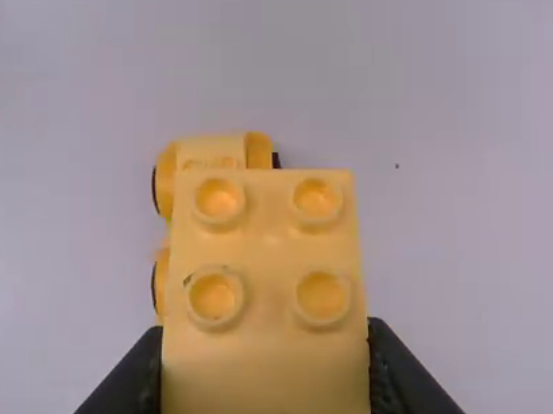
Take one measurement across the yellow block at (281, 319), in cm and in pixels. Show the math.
Real span ~ 3.2 cm
Opposite edges: (165, 319), (366, 319)
Apparent span = 366 - 165 = 201 px
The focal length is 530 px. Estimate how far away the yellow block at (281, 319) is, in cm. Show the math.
Distance = focal length * real span / apparent span = 530 * 3.2 / 201 = 8.4 cm
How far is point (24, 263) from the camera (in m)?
0.269
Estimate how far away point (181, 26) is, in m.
0.311
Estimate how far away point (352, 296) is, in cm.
8.5
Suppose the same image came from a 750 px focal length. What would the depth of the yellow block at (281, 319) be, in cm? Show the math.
Distance = focal length * real span / apparent span = 750 * 3.2 / 201 = 11.9 cm
